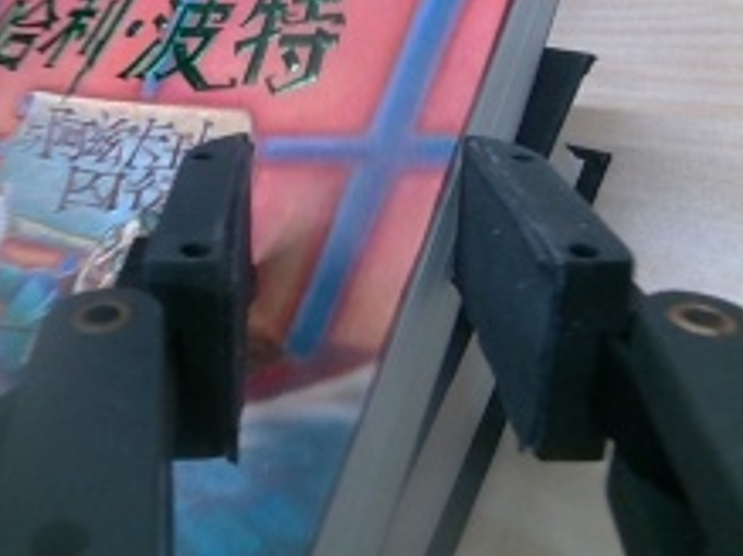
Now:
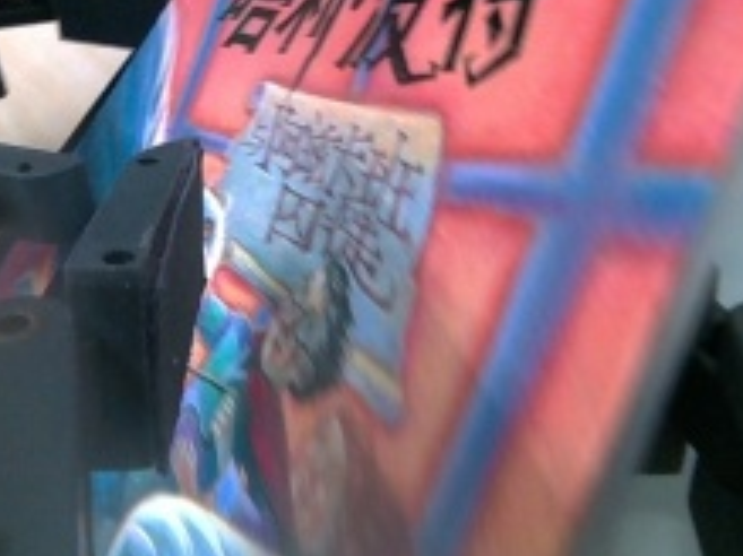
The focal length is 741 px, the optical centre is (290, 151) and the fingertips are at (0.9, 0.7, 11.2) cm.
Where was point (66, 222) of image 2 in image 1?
out of view
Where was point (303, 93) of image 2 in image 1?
[81, 97]
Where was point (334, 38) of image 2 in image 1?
[109, 57]
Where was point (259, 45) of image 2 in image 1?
[22, 63]
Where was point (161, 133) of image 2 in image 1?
out of view
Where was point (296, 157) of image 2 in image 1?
[83, 145]
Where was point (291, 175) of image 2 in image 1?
[79, 159]
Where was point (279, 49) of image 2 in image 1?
[45, 64]
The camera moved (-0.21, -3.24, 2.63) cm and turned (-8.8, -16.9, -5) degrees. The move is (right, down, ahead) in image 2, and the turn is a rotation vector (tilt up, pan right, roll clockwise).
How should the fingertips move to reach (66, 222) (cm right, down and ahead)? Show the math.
Match in image 1: out of view, so can't triangulate
Estimated depth ≈ 16.2 cm
Right of the camera = (x - centre x) · depth / focal length = (66 - 290) · 16.2 / 741 = -4.9 cm
Down from the camera = (y - centre y) · depth / focal length = (222 - 151) · 16.2 / 741 = 1.6 cm
Offset = (right, down, depth) - fingertips = (-4.9, 1.6, 16.2) - (0.9, 0.7, 11.2) = (-5.8, 0.9, 5.0) cm
Is that point where the fingertips would close? no
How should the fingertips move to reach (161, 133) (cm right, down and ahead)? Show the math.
Match in image 1: out of view, so can't triangulate
Estimated depth ≈ 17.2 cm
Right of the camera = (x - centre x) · depth / focal length = (161 - 290) · 17.2 / 741 = -3.0 cm
Down from the camera = (y - centre y) · depth / focal length = (133 - 151) · 17.2 / 741 = -0.4 cm
Offset = (right, down, depth) - fingertips = (-3.0, -0.4, 17.2) - (0.9, 0.7, 11.2) = (-3.9, -1.1, 6.0) cm
Is that point where the fingertips would close? no
